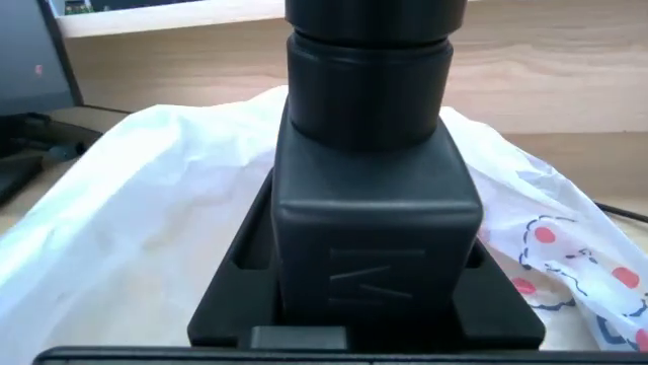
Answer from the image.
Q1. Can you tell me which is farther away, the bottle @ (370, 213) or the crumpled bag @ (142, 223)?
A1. the crumpled bag

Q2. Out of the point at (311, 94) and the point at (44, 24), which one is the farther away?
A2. the point at (44, 24)

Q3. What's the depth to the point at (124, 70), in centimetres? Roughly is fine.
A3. 42 centimetres

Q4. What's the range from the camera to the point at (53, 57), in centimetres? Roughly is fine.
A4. 31 centimetres

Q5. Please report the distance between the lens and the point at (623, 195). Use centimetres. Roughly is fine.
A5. 28 centimetres

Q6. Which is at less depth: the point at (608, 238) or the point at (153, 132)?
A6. the point at (153, 132)

